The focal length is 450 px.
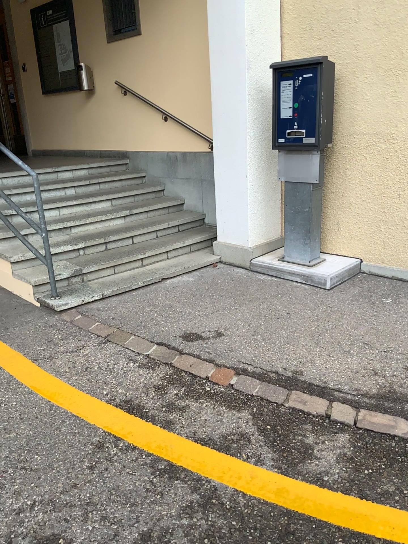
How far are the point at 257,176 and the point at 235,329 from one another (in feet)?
5.56

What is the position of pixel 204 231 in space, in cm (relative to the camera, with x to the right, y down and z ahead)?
(1, -37, 488)

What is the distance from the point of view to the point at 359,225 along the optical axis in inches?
157

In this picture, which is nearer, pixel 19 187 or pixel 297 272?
pixel 297 272

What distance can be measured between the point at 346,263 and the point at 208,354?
5.87 ft

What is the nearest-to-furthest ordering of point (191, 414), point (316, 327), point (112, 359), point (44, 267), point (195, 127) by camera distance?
1. point (191, 414)
2. point (112, 359)
3. point (316, 327)
4. point (44, 267)
5. point (195, 127)

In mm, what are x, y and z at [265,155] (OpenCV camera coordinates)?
(595, -1056, 4297)

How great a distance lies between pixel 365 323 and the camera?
316cm

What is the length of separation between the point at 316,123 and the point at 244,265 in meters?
1.43

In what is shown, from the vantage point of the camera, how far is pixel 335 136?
12.7ft

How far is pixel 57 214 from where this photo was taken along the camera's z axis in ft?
15.1

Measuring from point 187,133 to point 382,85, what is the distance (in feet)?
7.07

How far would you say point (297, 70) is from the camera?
11.6 feet

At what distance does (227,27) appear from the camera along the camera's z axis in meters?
3.80

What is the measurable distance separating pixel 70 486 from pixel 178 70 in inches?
169

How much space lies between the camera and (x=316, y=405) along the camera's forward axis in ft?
7.72

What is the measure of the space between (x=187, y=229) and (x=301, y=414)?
288 centimetres

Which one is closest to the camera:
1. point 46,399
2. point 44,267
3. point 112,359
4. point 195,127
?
point 46,399

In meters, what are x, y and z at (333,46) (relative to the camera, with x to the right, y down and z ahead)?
(1.07, -1.80, 3.71)

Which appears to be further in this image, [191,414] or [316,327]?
[316,327]

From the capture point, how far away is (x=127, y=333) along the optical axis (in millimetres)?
3199

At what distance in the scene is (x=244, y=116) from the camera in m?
3.90

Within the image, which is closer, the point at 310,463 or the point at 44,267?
the point at 310,463
